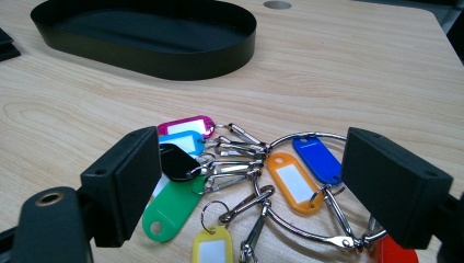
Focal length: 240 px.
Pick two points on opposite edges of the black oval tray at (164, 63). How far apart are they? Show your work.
Physical size ≈ 24.9 cm
Opposite edges: (44, 40), (254, 40)
Size in the image = 254 − 44 = 210 px
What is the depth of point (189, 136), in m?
0.17
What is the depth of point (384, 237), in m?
0.12
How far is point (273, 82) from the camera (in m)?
0.24
